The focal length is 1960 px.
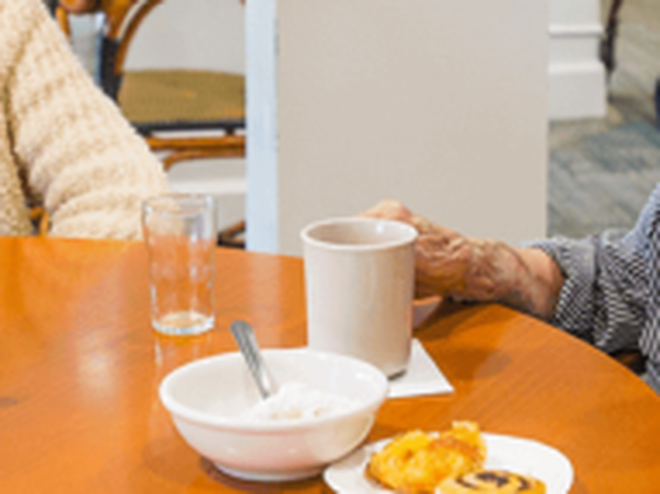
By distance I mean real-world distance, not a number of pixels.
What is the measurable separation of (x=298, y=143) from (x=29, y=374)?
3.91 ft

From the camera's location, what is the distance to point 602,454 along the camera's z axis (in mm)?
1339

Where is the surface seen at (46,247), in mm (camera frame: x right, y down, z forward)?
(-267, 0, 1845)

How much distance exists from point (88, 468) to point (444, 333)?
40 centimetres

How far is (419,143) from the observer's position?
2.69 meters

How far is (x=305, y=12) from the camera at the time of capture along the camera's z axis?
2586 mm

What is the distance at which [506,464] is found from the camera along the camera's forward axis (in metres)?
1.31

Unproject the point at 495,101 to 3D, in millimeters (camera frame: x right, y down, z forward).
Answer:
(229, -201, 2706)

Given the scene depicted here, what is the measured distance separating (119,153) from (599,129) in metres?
3.31

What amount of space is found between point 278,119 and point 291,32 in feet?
0.39

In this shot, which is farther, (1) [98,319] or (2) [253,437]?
(1) [98,319]

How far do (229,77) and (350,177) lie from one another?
937 millimetres

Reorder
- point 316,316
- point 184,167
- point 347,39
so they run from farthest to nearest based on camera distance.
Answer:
1. point 184,167
2. point 347,39
3. point 316,316

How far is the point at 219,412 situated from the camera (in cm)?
137

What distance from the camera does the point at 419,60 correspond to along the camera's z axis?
8.68 ft

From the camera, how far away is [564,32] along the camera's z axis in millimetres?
5295

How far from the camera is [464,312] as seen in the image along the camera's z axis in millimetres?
1670

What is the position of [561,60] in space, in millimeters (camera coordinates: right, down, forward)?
(630, -508, 5330)

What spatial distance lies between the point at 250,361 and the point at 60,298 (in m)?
0.34

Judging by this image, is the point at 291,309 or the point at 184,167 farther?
the point at 184,167

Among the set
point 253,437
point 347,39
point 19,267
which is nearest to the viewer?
point 253,437

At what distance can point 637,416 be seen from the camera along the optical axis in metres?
1.41

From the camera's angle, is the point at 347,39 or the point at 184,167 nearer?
the point at 347,39
